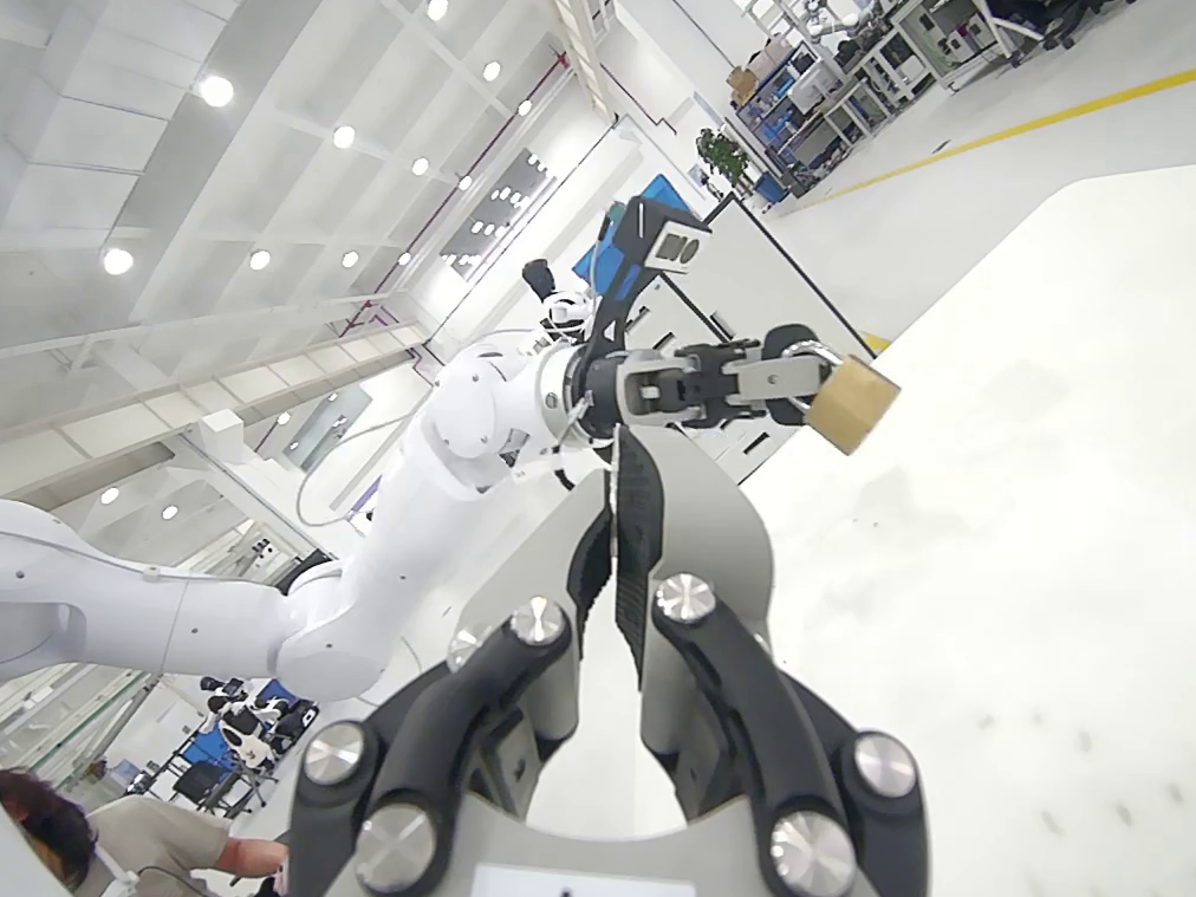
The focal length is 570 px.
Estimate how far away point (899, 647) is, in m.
0.316
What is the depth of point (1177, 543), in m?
0.229
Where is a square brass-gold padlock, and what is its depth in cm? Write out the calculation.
Pixel: (857, 396)
Edges: (825, 438), (876, 369)
Apparent span = sqrt((876 - 825)^2 + (438 - 369)^2) = 86 px
Actual span: about 4.3 cm
Depth = focal length * actual span / apparent span = 570 * 4.3 / 86 = 28.5 cm
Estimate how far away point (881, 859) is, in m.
0.067
